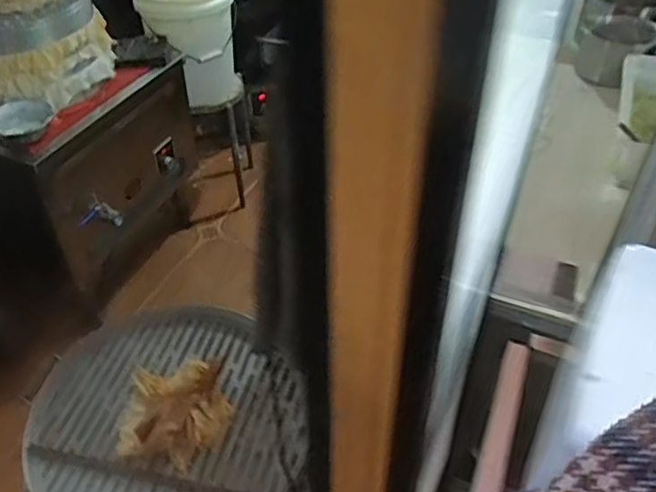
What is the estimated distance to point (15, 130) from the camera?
148.7 cm

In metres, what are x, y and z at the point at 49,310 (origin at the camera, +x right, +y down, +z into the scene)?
(-0.796, 0.186, 1.687)

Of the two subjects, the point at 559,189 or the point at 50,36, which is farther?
the point at 50,36

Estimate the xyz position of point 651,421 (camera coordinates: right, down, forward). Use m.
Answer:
(0.121, 0.066, 0.241)

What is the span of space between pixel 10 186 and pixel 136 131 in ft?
1.618

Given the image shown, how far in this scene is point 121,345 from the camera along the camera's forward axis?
1.086 metres

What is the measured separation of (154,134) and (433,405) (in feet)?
4.244

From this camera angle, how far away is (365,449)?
571 millimetres

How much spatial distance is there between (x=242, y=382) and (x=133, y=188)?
101.8 cm

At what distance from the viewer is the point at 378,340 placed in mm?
485

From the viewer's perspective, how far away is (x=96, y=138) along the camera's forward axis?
1.689m

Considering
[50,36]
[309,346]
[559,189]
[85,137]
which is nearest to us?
[309,346]

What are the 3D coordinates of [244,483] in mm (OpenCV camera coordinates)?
(-128, 360, 927)

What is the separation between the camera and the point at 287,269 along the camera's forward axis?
0.514 meters

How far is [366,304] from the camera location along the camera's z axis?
18.40 inches

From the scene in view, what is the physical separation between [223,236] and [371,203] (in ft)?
6.412

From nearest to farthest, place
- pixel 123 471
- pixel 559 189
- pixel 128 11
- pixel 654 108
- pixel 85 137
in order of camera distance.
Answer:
pixel 123 471 → pixel 559 189 → pixel 654 108 → pixel 85 137 → pixel 128 11

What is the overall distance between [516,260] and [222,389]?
1.704 feet

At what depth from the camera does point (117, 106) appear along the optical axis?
1.743 m

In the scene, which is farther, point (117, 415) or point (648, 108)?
point (648, 108)

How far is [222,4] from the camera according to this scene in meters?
1.951

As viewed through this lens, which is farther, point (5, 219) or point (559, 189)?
point (5, 219)

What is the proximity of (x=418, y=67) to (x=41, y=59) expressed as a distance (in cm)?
142.7
